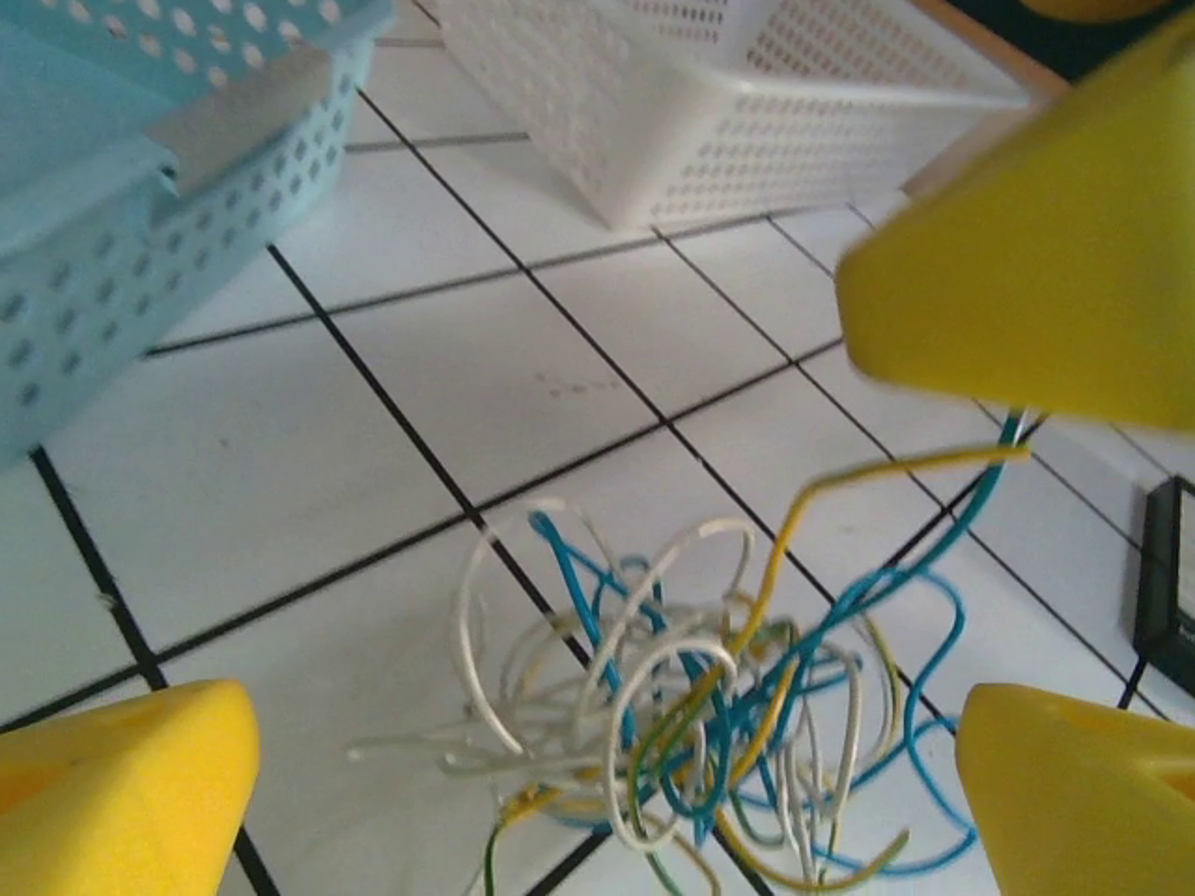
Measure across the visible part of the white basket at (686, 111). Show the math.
True size ≈ 28.5 cm
Edge pixels: (510, 113), (986, 113)
Apparent size = 986 − 510 = 476 px
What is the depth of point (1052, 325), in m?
0.071
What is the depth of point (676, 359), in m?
0.337
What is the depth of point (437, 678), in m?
0.204
